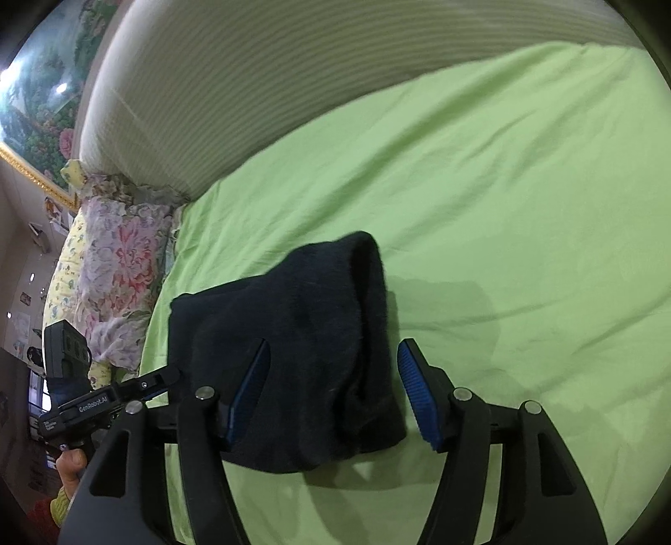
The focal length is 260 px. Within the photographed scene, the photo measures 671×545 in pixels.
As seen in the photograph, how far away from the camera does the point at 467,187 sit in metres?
0.163

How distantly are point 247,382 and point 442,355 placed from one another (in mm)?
115

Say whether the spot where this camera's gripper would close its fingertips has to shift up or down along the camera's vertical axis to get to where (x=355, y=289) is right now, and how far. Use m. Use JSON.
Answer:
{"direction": "up", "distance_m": 0.030}

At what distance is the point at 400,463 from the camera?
0.412ft

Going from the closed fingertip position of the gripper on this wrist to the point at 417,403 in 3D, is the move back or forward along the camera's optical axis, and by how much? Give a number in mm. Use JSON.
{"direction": "back", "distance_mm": 46}

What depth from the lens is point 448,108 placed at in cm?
17.6

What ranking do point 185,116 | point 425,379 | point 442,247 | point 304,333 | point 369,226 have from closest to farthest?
point 425,379 < point 304,333 < point 442,247 < point 369,226 < point 185,116

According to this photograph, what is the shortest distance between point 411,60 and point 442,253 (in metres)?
0.218

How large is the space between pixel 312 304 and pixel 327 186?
14.7 centimetres

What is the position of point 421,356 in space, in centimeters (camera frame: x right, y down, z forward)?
(3.6, 3.2, 9.6)

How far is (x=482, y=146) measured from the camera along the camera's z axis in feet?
0.527

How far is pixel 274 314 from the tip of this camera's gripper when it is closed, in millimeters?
38

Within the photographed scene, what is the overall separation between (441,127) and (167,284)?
455mm

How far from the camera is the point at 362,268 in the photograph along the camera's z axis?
125 mm

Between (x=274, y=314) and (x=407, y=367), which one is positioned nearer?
(x=407, y=367)

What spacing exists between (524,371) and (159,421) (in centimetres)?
17.1

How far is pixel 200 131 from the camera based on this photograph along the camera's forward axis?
30.0 cm

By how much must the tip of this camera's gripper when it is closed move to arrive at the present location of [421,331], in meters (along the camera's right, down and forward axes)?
(0.056, -0.001, 0.026)

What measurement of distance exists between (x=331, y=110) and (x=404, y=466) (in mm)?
355

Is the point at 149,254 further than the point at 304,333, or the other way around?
the point at 149,254

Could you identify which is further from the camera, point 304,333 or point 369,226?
point 369,226

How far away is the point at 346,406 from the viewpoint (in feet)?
0.302

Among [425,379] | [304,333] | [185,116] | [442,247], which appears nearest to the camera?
[425,379]

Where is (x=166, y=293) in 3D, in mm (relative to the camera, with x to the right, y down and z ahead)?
(-287, 31, 379)

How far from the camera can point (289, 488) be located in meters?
0.153

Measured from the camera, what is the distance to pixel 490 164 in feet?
0.509

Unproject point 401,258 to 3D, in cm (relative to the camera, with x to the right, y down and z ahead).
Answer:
(4.9, -1.2, 17.9)
